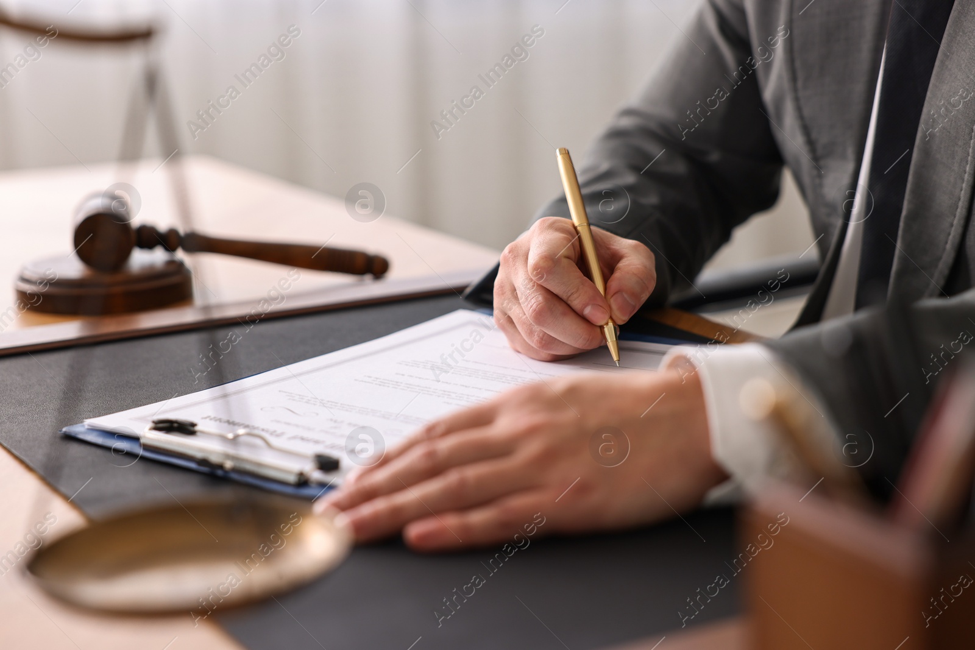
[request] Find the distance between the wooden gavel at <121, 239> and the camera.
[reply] 994 mm.
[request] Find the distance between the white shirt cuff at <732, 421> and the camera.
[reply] 638 mm.
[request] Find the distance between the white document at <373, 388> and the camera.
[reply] 780 mm.
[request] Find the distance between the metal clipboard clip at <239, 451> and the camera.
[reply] 690 mm.
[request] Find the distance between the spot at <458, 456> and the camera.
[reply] 650 mm.
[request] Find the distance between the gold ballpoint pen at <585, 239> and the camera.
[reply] 857 mm.
